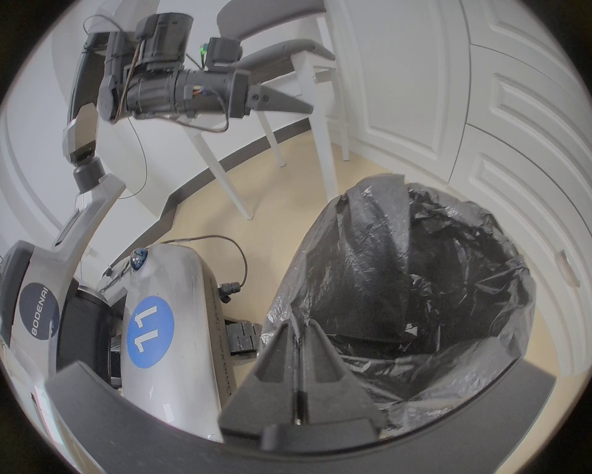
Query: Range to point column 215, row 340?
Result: 17.0 cm
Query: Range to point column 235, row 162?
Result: 97.3 cm
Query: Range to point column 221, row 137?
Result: 82.9 cm
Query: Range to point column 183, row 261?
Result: 22.7 cm
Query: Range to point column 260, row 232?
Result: 55.0 cm
